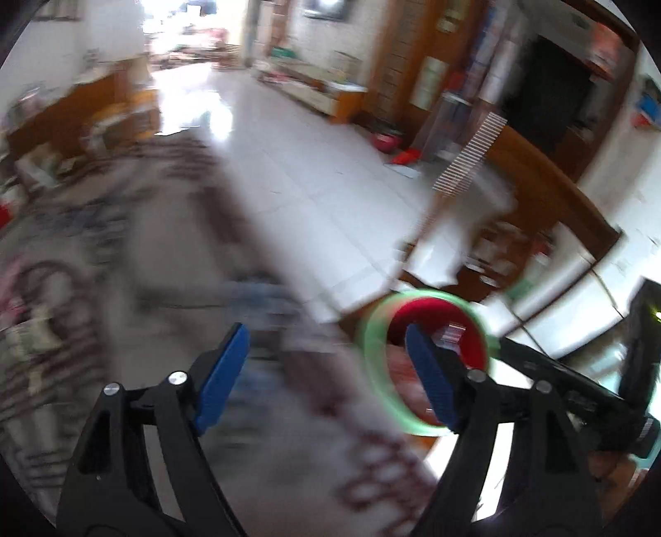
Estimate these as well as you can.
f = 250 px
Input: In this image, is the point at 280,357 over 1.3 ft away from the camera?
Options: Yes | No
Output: No
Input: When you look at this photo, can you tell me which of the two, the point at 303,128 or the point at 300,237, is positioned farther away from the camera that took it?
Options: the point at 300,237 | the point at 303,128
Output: the point at 303,128
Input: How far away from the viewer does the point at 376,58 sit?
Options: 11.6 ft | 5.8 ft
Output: 5.8 ft
